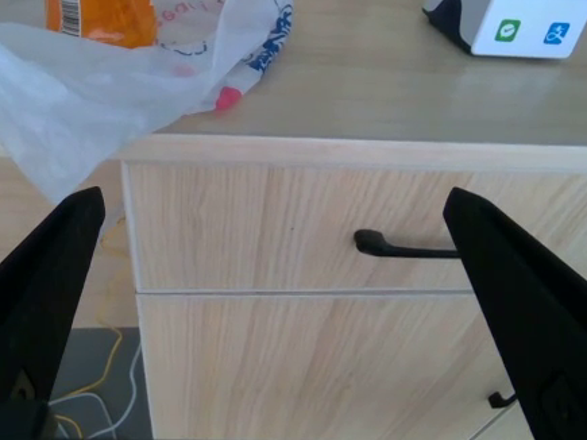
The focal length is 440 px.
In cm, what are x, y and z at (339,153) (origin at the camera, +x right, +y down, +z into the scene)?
(2.7, -4.0, 27.3)

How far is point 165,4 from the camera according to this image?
288 mm

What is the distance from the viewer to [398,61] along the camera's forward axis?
1.229ft

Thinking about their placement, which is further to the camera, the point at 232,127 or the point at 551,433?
the point at 232,127

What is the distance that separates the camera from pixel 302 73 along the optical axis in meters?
0.33

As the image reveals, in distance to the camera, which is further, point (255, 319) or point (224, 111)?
point (255, 319)

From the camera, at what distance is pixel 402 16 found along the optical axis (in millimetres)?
465

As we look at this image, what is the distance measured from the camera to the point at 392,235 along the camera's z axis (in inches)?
13.31

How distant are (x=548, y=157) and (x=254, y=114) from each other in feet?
0.63

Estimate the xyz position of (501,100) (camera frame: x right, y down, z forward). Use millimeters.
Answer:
(152, -88, 345)

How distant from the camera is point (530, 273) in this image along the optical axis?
0.328 feet

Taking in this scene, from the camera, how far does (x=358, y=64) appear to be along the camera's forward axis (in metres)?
0.36

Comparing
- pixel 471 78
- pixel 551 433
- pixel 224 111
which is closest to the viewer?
pixel 551 433

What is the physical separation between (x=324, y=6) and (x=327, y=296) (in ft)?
0.97

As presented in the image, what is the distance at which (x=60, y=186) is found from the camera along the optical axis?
191 mm

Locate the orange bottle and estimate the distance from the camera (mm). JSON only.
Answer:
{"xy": [97, 2], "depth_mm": 246}

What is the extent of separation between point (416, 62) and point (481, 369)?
344 mm

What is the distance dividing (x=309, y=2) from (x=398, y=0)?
0.10 meters
